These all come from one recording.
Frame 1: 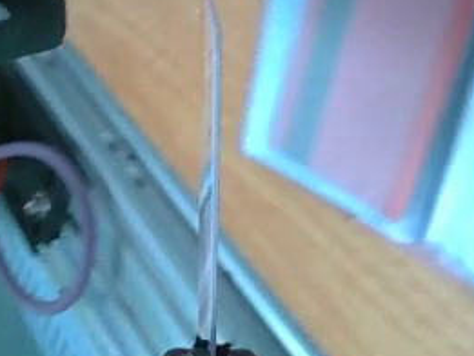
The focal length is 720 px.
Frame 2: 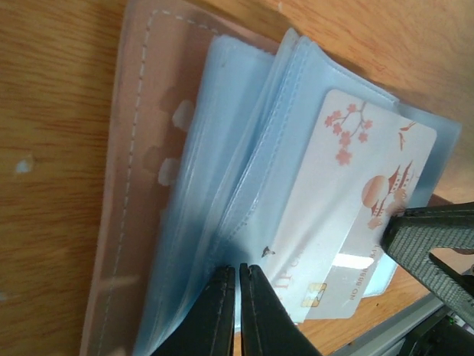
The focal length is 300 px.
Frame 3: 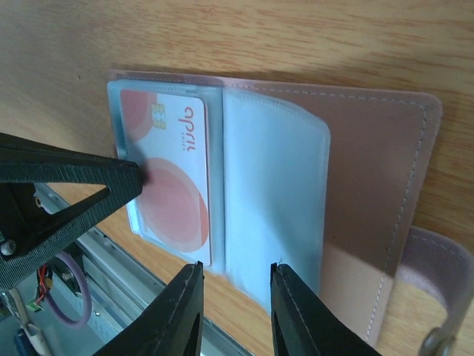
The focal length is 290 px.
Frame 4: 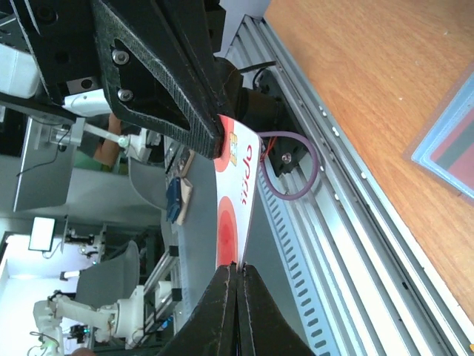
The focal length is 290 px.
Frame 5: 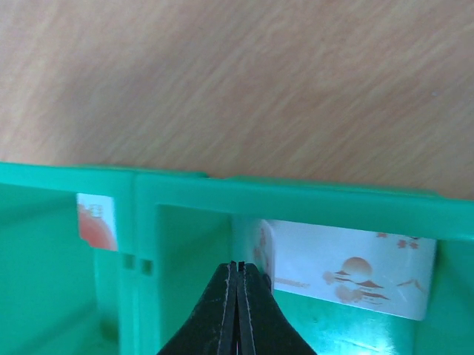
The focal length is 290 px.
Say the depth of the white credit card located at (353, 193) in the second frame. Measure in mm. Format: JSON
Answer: {"value_mm": 106}
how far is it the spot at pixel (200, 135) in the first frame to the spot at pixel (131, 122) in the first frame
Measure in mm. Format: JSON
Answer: {"value_mm": 61}
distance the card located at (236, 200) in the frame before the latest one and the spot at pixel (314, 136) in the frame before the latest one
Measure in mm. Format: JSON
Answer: {"value_mm": 296}
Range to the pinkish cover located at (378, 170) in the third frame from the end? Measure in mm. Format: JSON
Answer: {"value_mm": 94}
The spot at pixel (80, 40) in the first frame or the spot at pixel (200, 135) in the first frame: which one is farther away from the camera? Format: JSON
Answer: {"value": "spot at pixel (80, 40) in the first frame"}
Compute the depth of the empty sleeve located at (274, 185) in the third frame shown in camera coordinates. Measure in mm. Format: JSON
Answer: {"value_mm": 108}
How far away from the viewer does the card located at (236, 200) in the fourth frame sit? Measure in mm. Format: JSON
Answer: {"value_mm": 99}
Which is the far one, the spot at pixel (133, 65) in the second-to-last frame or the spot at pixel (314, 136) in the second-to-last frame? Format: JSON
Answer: {"value": "spot at pixel (314, 136) in the second-to-last frame"}
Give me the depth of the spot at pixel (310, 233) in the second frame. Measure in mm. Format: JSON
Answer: {"value_mm": 105}
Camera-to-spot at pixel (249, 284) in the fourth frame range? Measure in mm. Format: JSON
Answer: {"value_mm": 77}
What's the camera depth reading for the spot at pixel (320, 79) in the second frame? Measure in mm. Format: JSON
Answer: {"value_mm": 85}
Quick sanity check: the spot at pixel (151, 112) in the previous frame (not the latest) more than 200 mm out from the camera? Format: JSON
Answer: {"value": false}
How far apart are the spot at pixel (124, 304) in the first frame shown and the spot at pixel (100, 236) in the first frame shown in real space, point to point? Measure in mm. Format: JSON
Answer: {"value_mm": 35}
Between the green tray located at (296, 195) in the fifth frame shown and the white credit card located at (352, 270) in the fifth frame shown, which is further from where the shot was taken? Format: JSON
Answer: {"value": "white credit card"}
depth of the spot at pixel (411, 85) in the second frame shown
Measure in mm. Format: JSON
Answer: {"value_mm": 136}
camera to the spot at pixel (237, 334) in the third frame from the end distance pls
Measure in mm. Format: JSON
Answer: {"value_mm": 173}
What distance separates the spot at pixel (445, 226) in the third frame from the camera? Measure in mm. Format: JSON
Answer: {"value_mm": 87}
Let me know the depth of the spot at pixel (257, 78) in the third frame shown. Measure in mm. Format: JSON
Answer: {"value_mm": 110}
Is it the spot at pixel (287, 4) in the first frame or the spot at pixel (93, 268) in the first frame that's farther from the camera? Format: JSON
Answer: {"value": "spot at pixel (93, 268) in the first frame"}
